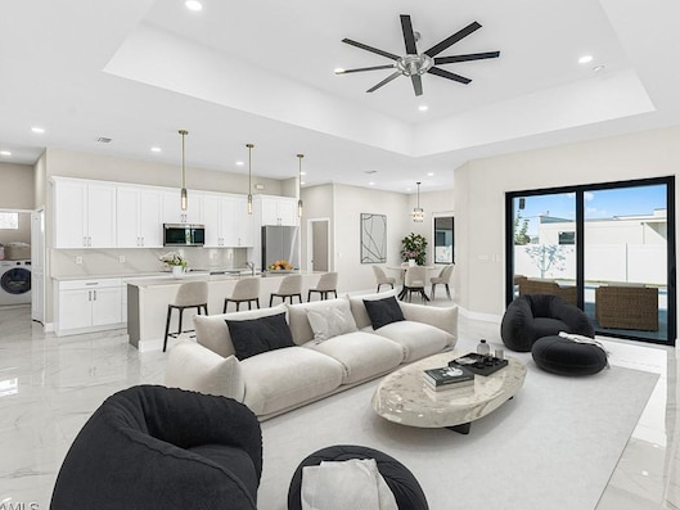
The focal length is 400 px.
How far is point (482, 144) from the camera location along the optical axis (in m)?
6.13

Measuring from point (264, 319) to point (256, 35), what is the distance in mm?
2799

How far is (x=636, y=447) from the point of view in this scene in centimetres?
265

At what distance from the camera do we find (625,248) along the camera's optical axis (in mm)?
5669

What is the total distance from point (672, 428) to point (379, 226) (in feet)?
29.2

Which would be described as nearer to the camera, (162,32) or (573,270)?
(162,32)

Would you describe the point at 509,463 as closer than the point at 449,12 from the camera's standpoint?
Yes

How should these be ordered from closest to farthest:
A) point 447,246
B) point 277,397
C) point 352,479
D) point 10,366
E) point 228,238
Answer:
point 352,479, point 277,397, point 10,366, point 228,238, point 447,246

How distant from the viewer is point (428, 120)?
672 centimetres

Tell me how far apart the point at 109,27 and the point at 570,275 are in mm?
6529

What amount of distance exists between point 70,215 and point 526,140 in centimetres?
709

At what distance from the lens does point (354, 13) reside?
11.8ft

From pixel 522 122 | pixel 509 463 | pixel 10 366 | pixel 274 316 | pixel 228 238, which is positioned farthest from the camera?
pixel 228 238

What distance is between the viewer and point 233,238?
27.9 ft

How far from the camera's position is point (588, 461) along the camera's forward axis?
249 centimetres

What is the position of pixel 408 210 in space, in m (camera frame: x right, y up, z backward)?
(2.12, 1.39, -12.34)

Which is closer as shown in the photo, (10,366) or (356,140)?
(10,366)

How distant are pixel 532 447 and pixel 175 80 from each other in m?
4.53

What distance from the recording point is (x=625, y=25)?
288 centimetres

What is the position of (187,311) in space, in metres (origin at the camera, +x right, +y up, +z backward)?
(-2.19, -0.81, -5.96)

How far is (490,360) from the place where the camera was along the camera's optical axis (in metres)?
3.50

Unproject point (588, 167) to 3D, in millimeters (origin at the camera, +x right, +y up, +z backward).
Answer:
(3716, 1308, -5830)

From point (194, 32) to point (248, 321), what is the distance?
2.90 meters
